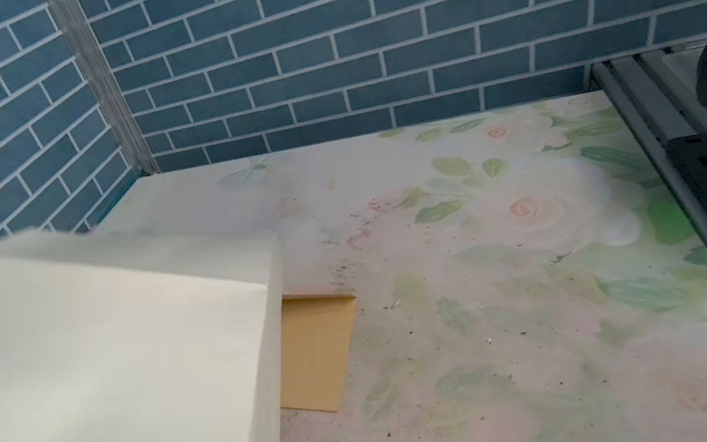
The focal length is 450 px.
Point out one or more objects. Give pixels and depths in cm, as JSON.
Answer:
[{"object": "mustard envelope", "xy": [314, 355], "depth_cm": 38.6}]

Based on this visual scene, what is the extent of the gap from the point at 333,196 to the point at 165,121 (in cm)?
40.4

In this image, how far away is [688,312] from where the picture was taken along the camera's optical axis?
0.36 m

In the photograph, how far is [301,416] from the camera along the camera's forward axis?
34.1cm

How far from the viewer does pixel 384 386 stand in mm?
351

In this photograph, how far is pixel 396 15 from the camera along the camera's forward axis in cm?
65.9

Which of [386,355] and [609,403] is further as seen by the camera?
[386,355]

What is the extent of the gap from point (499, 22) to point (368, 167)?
25.0 centimetres

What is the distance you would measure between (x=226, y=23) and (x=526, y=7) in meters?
0.41

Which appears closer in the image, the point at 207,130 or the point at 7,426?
the point at 7,426

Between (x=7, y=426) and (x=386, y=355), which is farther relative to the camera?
(x=386, y=355)

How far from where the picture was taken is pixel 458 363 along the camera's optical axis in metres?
0.36

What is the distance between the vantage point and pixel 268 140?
2.579 ft

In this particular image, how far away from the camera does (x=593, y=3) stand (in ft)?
2.10

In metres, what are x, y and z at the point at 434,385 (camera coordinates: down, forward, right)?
(0.112, 0.347, 0.054)

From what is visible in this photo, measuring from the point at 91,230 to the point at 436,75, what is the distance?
587mm

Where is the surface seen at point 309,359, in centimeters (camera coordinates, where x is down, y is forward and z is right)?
(11.0, 38.2, -4.1)

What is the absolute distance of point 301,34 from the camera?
0.68 meters
